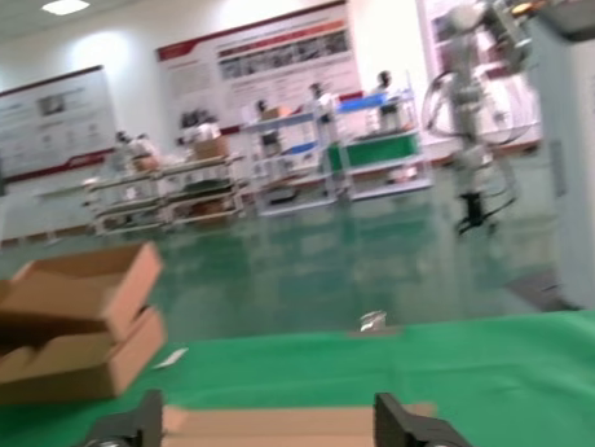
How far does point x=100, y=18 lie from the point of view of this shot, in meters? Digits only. 6.979
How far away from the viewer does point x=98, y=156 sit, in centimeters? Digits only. 705.6
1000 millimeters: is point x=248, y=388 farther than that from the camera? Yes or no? No.
